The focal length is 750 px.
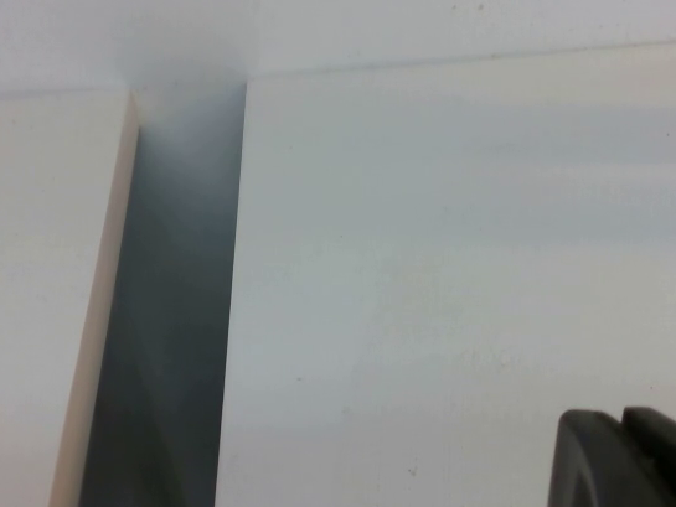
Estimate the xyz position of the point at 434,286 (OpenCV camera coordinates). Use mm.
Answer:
(50, 17, 386)

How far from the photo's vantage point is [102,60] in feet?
1.943

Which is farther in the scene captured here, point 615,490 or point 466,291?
point 466,291

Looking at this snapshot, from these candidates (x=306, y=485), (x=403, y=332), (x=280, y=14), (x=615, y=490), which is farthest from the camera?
(x=280, y=14)

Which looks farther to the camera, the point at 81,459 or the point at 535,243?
the point at 535,243

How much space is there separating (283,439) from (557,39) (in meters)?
0.427

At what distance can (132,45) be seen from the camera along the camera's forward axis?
586 millimetres

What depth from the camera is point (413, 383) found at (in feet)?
1.095

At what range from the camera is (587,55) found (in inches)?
23.52

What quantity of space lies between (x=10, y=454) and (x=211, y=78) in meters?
0.370

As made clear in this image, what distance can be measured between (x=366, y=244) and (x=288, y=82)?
0.737 ft

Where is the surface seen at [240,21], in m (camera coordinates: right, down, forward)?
(-0.075, -0.178, 0.580)

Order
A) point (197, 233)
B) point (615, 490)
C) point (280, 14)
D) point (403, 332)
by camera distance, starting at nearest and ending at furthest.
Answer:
point (615, 490) → point (403, 332) → point (280, 14) → point (197, 233)

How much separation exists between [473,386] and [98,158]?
31.9 centimetres

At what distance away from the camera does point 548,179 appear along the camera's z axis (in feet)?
1.511

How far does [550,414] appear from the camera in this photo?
31.6 centimetres

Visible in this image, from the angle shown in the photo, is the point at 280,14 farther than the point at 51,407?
Yes

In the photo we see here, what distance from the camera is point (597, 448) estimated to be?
9.6cm

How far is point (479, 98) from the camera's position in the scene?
55.3 centimetres

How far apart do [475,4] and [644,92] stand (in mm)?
141

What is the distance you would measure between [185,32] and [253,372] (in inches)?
13.27

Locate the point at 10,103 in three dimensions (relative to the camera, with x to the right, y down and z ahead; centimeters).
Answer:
(-25.8, -11.9, 59.3)

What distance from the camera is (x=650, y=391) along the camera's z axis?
32.1cm
